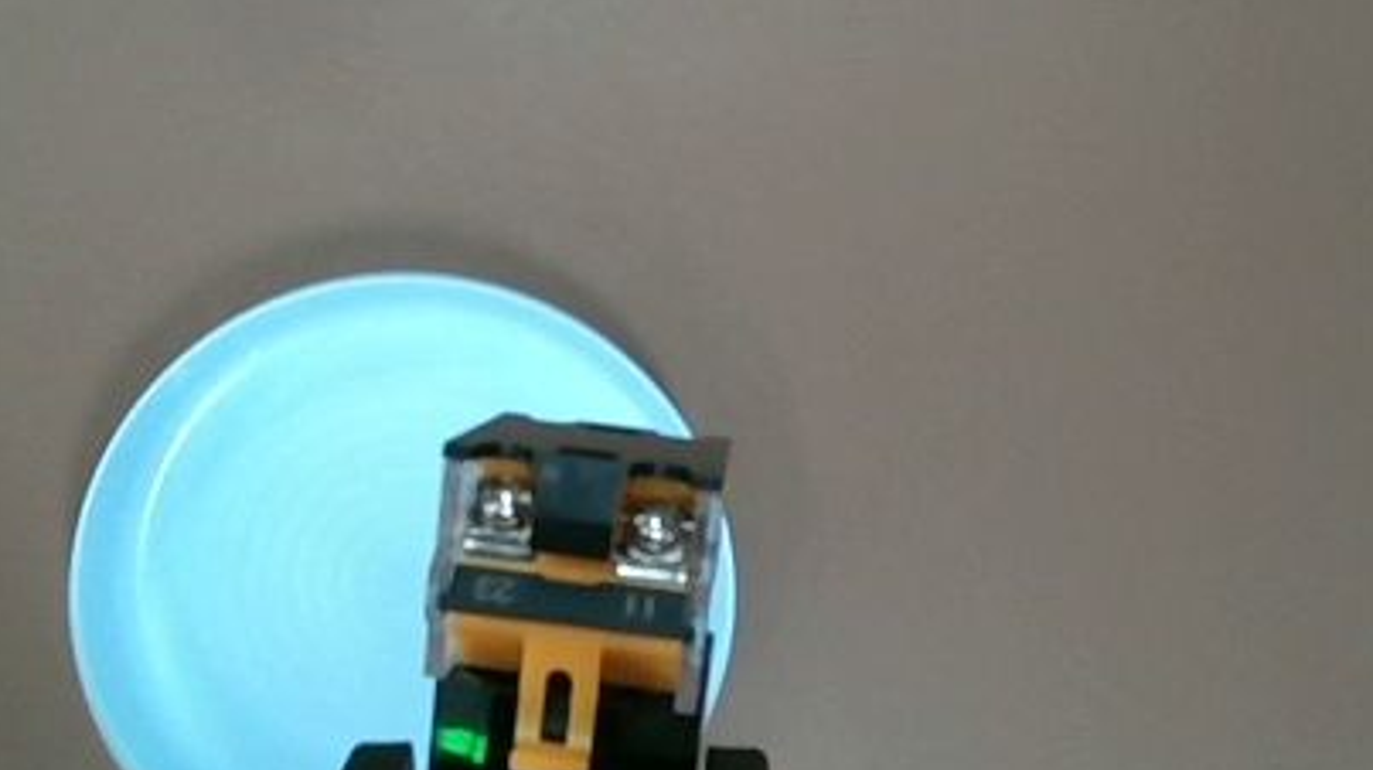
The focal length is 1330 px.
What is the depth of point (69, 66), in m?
0.360
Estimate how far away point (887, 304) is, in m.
0.393
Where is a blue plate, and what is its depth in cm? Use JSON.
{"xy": [260, 509], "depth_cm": 37.9}
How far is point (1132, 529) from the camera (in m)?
0.412
